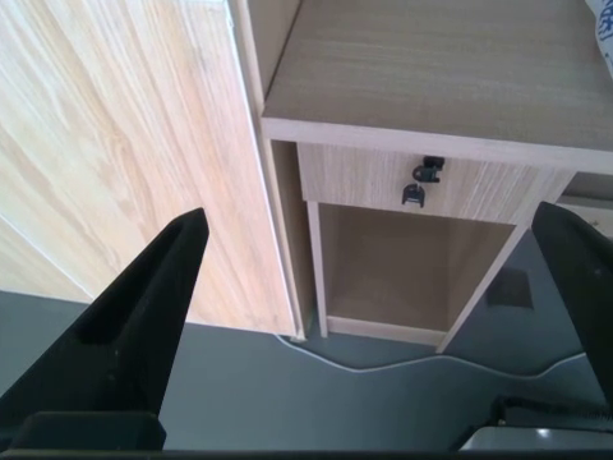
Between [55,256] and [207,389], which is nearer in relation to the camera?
[55,256]

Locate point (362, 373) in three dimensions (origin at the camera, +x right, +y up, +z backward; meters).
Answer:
(0.134, -0.340, -1.013)

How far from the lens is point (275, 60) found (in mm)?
471

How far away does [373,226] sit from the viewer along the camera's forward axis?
3.561 ft

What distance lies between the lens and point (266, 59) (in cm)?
43.7

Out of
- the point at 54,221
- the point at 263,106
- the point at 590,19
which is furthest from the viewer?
the point at 54,221

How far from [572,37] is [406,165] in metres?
0.26

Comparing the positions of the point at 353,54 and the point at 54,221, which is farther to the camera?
the point at 54,221

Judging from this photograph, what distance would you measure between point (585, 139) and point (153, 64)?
40.9cm

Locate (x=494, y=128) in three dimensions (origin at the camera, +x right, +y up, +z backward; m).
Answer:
(0.182, 0.097, -0.407)

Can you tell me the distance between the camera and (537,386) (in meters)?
0.97

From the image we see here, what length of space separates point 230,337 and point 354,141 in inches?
30.74

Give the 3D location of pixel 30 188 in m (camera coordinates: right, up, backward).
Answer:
(-0.392, 0.059, -0.637)

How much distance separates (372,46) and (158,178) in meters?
0.30

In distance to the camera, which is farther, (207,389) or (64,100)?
(207,389)

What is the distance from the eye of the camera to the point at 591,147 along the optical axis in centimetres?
38.8

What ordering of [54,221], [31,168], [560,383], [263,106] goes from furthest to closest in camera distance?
1. [560,383]
2. [54,221]
3. [31,168]
4. [263,106]

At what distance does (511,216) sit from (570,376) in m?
0.70

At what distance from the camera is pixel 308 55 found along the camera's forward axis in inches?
19.08

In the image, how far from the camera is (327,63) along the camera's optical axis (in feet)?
1.56

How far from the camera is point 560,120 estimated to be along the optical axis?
411 millimetres

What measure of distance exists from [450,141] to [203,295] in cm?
60.3

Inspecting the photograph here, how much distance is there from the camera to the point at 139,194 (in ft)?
1.96
